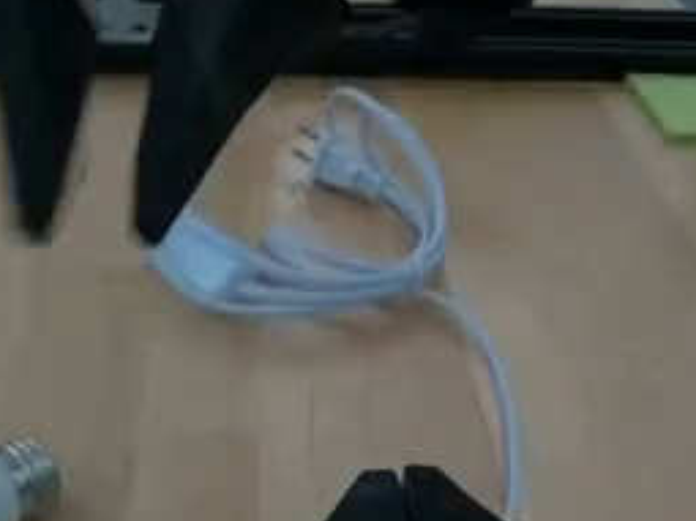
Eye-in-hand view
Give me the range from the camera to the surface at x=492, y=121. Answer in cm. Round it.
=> About 53 cm.
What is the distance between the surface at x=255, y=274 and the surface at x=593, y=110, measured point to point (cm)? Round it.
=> About 28 cm.
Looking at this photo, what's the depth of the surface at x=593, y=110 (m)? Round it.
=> About 0.55 m.
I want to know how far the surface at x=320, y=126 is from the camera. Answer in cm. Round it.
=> About 48 cm.
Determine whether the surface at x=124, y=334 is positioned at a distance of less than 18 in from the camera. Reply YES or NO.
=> YES.
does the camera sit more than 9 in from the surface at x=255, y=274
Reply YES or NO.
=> YES.
